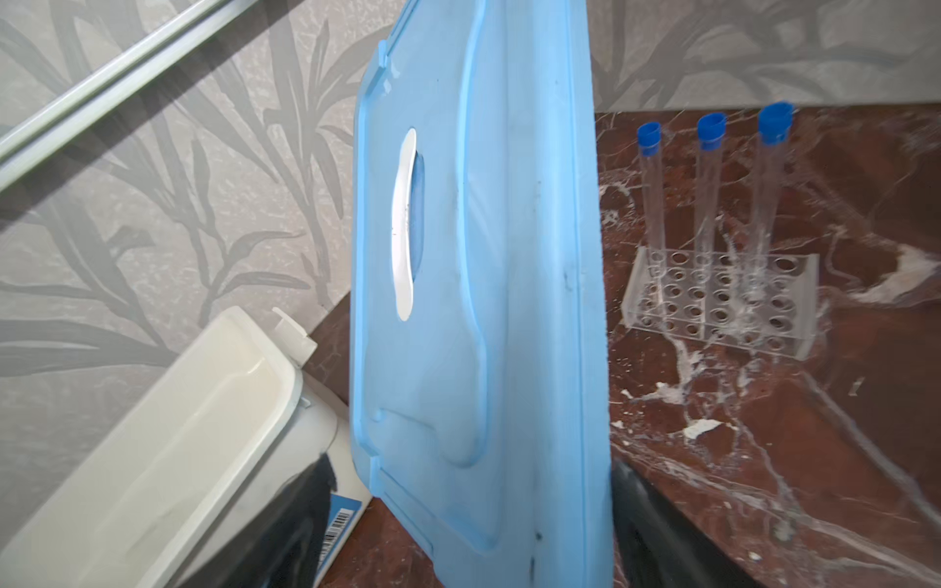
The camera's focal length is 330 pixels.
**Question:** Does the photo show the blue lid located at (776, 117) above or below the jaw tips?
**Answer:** above

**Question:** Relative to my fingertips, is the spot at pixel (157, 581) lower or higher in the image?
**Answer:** lower

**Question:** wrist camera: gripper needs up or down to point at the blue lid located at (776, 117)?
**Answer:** up

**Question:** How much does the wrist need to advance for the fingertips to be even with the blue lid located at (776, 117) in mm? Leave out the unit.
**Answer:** 165

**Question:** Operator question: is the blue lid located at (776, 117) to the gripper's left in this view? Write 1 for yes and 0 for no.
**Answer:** 0

